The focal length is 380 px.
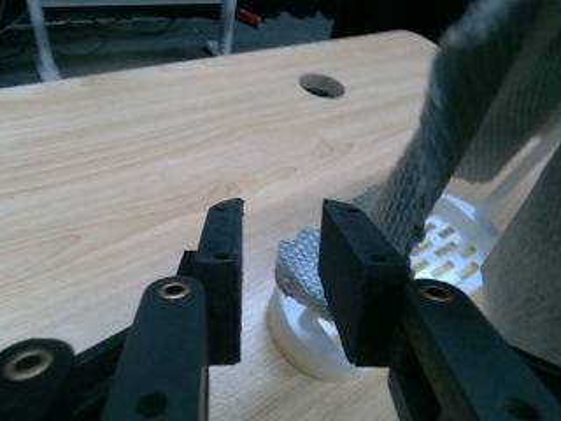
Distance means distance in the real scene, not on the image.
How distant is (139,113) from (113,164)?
6.6cm

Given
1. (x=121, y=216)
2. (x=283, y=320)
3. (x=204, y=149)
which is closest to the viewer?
(x=283, y=320)

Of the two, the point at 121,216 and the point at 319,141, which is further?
the point at 319,141

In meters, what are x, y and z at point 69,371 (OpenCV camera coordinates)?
(-0.030, 0.023, 0.052)

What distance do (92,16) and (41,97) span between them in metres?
1.728

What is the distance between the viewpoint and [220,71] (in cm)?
38.0

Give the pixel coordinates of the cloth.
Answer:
(489, 132)

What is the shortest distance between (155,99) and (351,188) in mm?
184

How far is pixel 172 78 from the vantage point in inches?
13.90

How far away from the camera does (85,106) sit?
297 mm

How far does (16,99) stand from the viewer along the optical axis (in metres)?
0.285

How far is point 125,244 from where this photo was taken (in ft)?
0.719

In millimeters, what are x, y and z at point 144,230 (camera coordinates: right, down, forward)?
(-84, 12, 230)

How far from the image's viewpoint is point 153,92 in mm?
332

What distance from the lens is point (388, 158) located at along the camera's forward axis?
0.338m

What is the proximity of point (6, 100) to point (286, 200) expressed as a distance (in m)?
0.235

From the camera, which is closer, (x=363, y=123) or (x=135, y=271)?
(x=135, y=271)

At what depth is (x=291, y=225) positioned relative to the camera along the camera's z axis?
0.856ft
